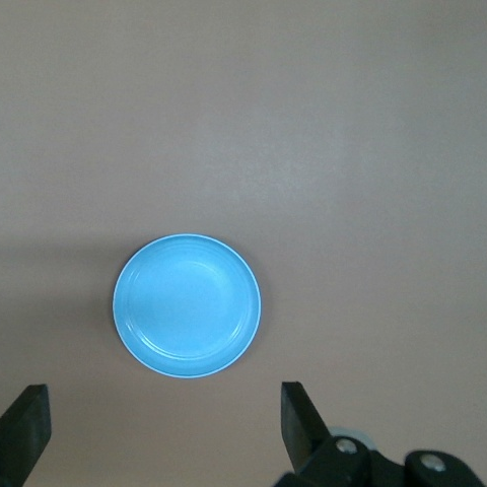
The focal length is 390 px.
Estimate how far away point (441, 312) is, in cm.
54.2
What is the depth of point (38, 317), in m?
0.553
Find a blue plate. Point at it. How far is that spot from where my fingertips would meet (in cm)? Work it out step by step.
Where the fingertips would meet: at (166, 388), depth ≈ 16.4 cm
Blue plate: at (186, 298), depth ≈ 54.2 cm
Ahead = object depth − fingertip depth = 54.2 − 16.4 = 37.8 cm
Right of the fingertips ≈ 0.3 cm
Down from the fingertips ≈ 1.4 cm
Straight-line distance = √(ahead² + right² + down²) = √(37.8² + 0.3² + 1.4²) = 37.8 cm
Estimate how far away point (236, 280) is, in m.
0.535
